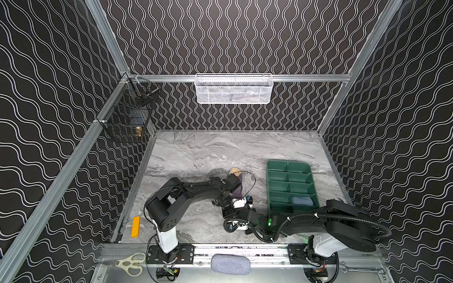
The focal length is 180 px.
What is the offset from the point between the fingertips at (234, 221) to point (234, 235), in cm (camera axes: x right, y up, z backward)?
-0.3, -4.9, 3.2
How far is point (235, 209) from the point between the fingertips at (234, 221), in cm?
10.5
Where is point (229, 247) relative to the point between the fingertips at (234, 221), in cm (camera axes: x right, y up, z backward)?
-2.4, -9.2, 6.1
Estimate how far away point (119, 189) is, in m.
0.898
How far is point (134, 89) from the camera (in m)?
0.974
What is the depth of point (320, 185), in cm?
97.5
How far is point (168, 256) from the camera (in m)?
0.653
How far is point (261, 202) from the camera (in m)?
0.910
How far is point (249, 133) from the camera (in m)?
1.211
